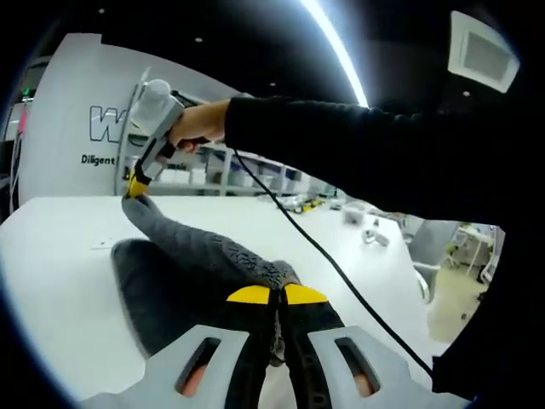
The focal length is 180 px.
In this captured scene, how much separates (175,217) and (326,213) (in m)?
1.013

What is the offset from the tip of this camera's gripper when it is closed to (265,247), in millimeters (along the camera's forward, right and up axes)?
(362, -27, -67)

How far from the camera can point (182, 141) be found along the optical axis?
0.255m

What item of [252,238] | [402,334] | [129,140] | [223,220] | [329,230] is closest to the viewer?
[402,334]

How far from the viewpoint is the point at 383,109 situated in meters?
2.941

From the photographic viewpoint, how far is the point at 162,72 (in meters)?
1.701

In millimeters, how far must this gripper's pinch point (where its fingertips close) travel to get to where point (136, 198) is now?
286

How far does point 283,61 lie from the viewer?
220.6 cm

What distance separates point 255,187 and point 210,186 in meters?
0.995

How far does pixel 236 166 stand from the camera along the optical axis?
323.2 centimetres

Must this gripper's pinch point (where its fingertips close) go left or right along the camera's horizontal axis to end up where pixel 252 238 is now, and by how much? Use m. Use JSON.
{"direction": "left", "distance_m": 0.069}

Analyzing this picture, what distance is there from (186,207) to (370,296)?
789mm

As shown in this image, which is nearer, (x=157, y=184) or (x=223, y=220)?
(x=223, y=220)

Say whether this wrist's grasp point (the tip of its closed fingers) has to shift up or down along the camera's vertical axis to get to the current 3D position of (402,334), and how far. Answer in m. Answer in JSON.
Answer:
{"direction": "down", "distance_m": 0.145}

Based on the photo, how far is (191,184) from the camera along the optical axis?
2.266m

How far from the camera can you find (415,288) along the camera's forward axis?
11.89 inches

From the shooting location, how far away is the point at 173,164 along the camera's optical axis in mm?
2319

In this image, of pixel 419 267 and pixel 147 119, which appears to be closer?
pixel 147 119

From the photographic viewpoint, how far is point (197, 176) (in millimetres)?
2389

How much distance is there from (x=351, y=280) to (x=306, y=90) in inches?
142.11

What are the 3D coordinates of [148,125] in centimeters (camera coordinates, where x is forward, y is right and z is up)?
(18.7, -17.7, 11.0)

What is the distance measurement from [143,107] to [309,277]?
41.7 centimetres

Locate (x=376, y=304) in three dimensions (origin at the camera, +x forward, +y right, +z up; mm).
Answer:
(257, 185, -183)

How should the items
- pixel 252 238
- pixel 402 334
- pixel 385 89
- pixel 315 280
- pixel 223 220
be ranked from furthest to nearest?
pixel 385 89 > pixel 223 220 > pixel 252 238 > pixel 315 280 > pixel 402 334

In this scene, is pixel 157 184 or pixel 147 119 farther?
pixel 157 184

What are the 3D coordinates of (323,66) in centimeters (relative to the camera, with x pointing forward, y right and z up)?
(216.1, 74.5, 218.3)

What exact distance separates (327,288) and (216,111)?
1.165 ft
